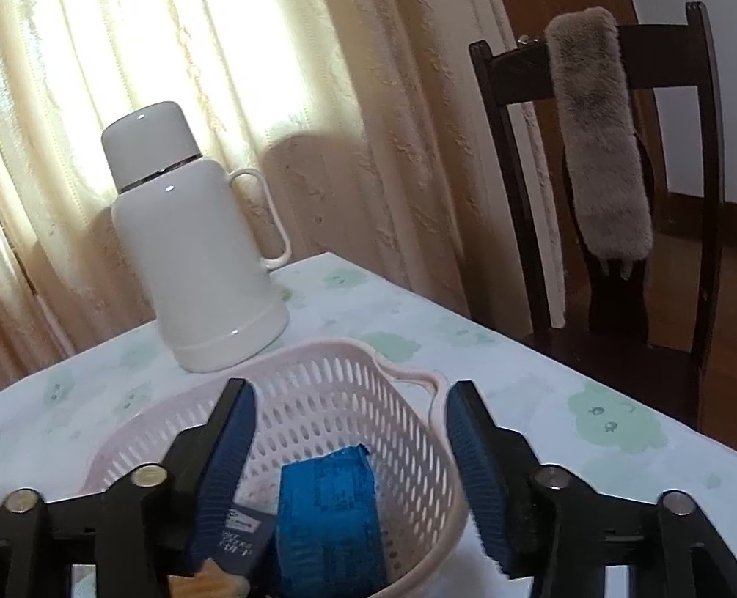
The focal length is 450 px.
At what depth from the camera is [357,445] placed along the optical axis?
23.5 centimetres

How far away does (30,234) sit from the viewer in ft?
2.486

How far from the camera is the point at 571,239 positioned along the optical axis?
1.471m

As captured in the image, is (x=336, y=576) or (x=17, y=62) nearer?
(x=336, y=576)

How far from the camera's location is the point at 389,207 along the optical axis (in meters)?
1.086

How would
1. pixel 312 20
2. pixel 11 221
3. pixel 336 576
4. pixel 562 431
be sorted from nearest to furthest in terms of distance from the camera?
1. pixel 336 576
2. pixel 562 431
3. pixel 11 221
4. pixel 312 20

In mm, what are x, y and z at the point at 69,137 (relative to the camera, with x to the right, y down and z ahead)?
(-622, -329, 747)

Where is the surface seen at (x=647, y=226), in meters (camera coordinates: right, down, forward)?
(0.408, -0.099, 0.562)

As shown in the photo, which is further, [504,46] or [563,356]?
[504,46]

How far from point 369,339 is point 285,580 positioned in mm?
232

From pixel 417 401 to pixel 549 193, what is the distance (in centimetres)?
120.0

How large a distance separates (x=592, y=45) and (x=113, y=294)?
3.240 feet

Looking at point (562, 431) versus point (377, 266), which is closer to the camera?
point (562, 431)

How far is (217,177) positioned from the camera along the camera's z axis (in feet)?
1.222

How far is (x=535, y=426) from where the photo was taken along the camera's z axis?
0.235 metres

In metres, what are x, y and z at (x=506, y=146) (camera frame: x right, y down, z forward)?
(0.234, -0.254, 0.706)

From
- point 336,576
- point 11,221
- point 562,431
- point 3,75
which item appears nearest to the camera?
point 336,576

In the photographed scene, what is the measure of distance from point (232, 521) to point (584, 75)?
64.8cm

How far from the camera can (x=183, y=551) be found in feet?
0.205

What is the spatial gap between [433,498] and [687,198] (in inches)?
86.09

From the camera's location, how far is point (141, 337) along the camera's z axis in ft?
1.626

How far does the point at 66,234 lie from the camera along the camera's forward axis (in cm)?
73.3

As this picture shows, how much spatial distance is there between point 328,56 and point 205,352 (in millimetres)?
778
